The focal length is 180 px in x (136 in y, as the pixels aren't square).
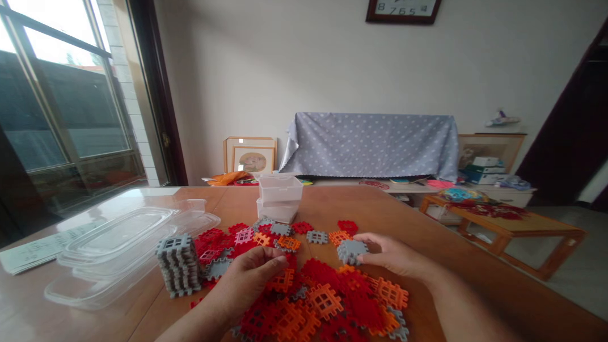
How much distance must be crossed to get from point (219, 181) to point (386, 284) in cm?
136.1

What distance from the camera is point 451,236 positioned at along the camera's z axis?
587 millimetres

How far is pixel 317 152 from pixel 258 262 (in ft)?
4.243

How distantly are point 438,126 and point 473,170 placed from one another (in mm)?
781

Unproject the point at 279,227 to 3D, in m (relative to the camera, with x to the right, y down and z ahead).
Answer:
(-0.073, 0.212, 0.515)

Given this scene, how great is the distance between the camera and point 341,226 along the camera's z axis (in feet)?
1.898

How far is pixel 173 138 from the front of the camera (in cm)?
131.1

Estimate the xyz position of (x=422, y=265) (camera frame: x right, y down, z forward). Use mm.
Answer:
(192, 207, 334)

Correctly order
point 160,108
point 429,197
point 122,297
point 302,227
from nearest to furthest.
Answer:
point 122,297
point 302,227
point 160,108
point 429,197

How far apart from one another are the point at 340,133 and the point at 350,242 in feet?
4.069

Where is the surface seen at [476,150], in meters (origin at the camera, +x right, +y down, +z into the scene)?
(1.801, -0.300, 2.155)

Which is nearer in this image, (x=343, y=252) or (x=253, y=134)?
(x=343, y=252)

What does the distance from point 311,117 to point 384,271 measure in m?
1.257

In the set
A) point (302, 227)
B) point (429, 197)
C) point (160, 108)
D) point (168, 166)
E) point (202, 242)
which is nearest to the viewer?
point (202, 242)

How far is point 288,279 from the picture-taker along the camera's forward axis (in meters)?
0.353

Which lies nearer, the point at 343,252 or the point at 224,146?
the point at 343,252

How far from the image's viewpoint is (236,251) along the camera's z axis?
0.423m

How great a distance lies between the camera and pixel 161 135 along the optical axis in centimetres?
121.7

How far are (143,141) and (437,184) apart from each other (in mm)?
2668

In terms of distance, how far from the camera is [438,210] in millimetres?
1928

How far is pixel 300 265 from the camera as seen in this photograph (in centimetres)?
41.1

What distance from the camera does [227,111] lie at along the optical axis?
1.493 m

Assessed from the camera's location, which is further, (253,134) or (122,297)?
(253,134)
